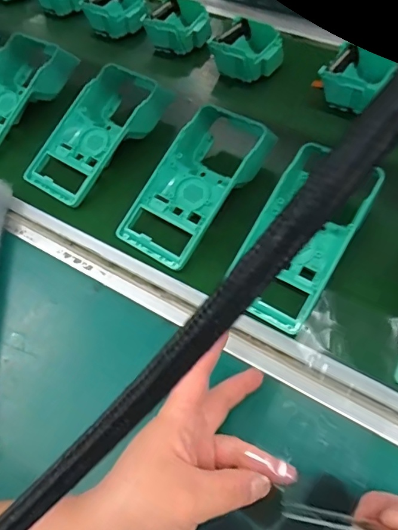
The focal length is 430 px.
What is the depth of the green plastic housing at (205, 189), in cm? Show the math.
Edge pixels: (241, 115), (149, 257)
Actual size ≈ 17.2 cm
Apparent size = √((241 − 149)² + (257 − 115)²) = 169 px
Distance = focal length × actual size ÷ apparent size = 430 × 17.2 ÷ 169 = 43.8 cm
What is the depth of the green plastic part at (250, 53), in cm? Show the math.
Edge pixels: (208, 48), (283, 48)
Actual size ≈ 9.6 cm
Apparent size = 283 − 208 = 75 px
Distance = focal length × actual size ÷ apparent size = 430 × 9.6 ÷ 75 = 55.0 cm
